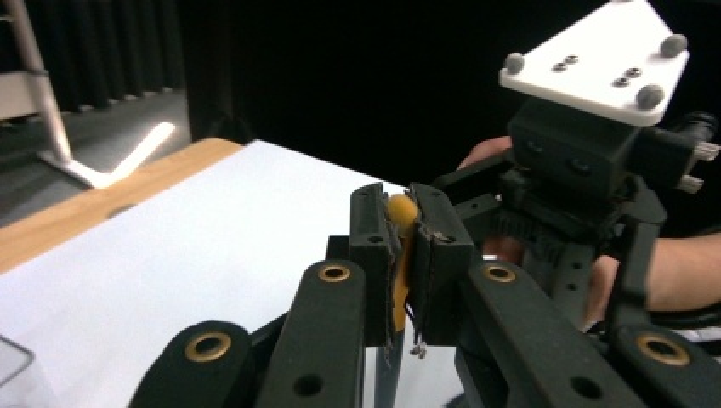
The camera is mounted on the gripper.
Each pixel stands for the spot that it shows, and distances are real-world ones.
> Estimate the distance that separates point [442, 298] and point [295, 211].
The straight-line distance between point [442, 298] and point [295, 211] is 16.5 inches.
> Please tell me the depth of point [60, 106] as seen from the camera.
In this image, the depth of point [60, 106] is roughly 74.9 inches.
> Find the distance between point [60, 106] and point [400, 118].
Measured point to point, point [60, 106] and point [400, 118] are 73.5 inches apart.
